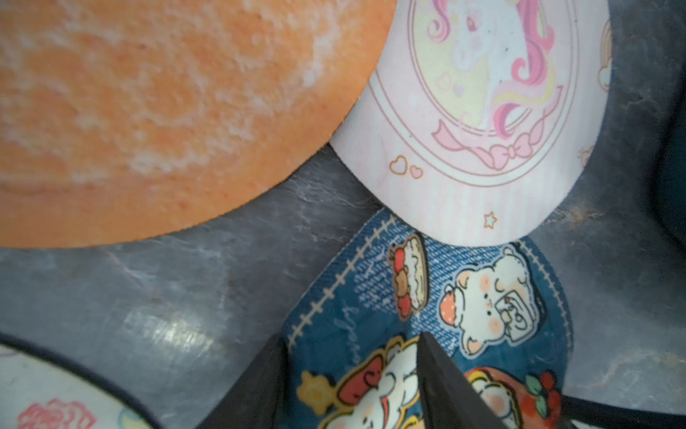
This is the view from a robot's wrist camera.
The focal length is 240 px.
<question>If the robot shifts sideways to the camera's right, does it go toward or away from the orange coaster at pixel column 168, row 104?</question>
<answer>away from</answer>
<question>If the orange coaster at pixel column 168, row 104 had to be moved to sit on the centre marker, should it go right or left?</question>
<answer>right</answer>
